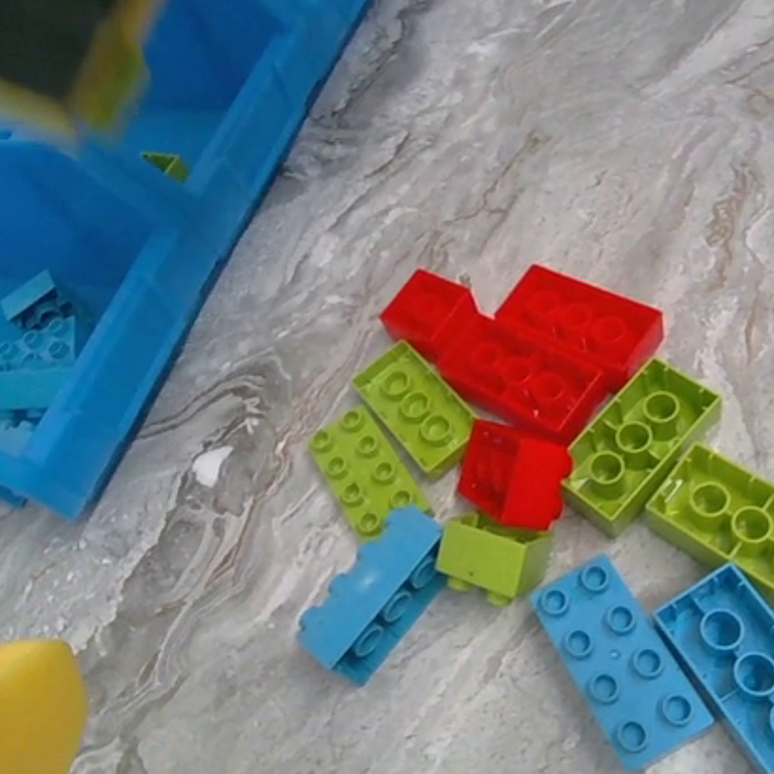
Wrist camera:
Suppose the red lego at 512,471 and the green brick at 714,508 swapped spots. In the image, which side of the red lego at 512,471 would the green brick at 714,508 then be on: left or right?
Left.
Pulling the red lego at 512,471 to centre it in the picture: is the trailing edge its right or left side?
Right.
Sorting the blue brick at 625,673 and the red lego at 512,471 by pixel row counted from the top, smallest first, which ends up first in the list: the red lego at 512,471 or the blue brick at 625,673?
The red lego.
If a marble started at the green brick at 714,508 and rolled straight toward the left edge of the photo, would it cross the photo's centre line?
Yes.
